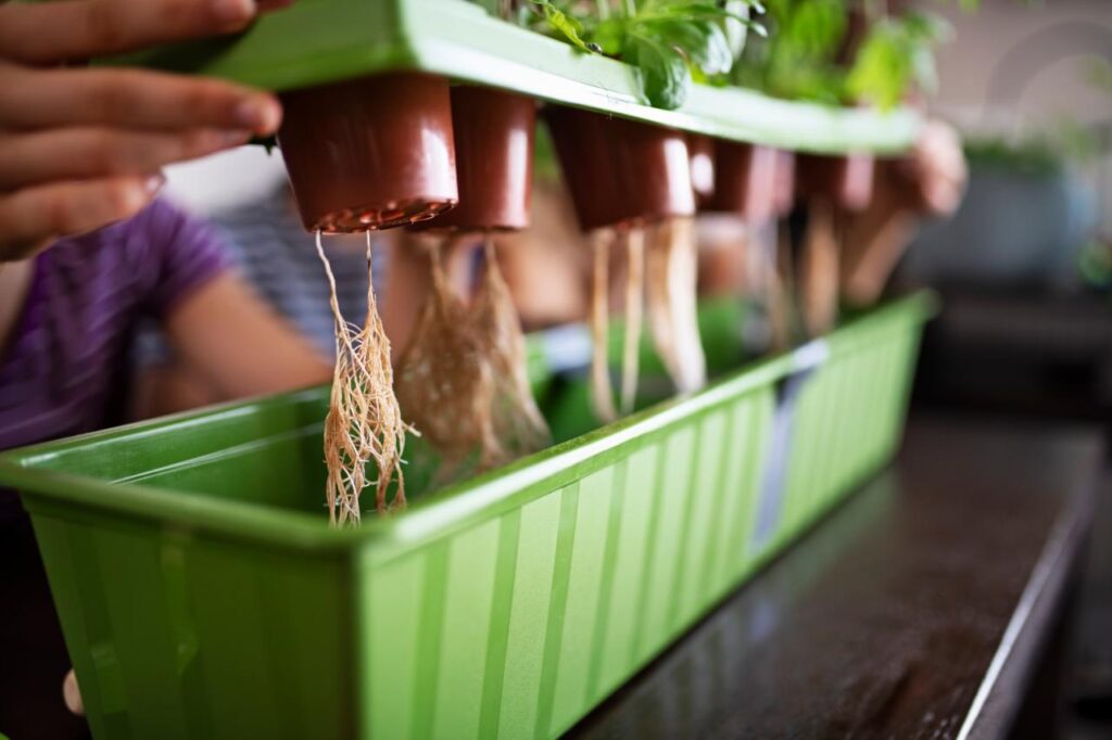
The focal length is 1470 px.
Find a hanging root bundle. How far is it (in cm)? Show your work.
Position in the image: (362, 411)
Endpoints: (357, 522), (368, 233)
Apparent size = sqrt((368 - 357)^2 + (522 - 233)^2) = 289 px
Actual size: about 10.7 cm
Depth = focal length * actual size / apparent size = 1470 * 10.7 / 289 = 54.4 cm
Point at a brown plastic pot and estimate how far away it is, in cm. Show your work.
Position in the image: (369, 151)
Endpoints: (287, 165), (452, 140)
Apparent size = sqrt((452 - 287)^2 + (165 - 140)^2) = 167 px
Actual size: about 5.5 cm
Depth = focal length * actual size / apparent size = 1470 * 5.5 / 167 = 48.4 cm
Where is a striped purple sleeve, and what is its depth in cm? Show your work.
Position in the image: (178, 256)
Endpoints: (164, 318), (182, 212)
Apparent size = sqrt((182 - 164)^2 + (318 - 212)^2) = 108 px
Actual size: about 6.1 cm
Depth = focal length * actual size / apparent size = 1470 * 6.1 / 108 = 83.0 cm
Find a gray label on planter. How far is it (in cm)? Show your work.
Position in the image: (783, 443)
Endpoints: (756, 551), (809, 342)
Apparent size = sqrt((809 - 756)^2 + (551 - 342)^2) = 216 px
Actual size: about 10.6 cm
Depth = focal length * actual size / apparent size = 1470 * 10.6 / 216 = 72.1 cm
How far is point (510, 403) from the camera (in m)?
0.63
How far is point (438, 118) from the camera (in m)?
0.49
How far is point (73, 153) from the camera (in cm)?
46.4
